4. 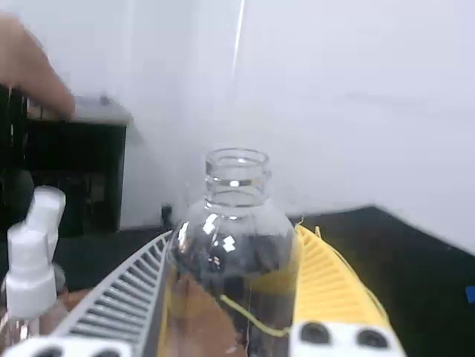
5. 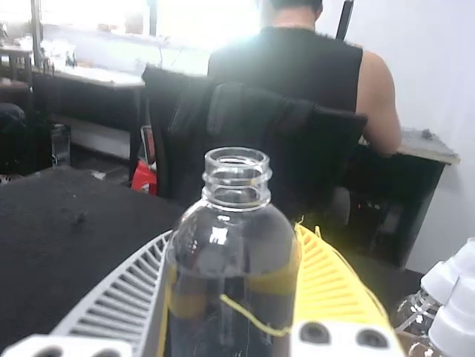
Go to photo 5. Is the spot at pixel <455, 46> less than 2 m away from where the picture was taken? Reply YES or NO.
YES

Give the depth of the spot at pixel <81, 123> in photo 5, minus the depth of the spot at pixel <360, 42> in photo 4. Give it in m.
1.611 m

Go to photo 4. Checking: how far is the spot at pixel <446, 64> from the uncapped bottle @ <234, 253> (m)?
0.742 m

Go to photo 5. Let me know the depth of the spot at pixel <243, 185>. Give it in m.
0.104 m

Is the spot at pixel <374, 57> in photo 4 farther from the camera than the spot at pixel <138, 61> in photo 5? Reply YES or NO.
NO

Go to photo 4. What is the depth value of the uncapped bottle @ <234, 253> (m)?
0.099 m

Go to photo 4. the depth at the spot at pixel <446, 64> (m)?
0.659 m

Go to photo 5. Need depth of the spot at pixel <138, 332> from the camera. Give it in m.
0.080 m

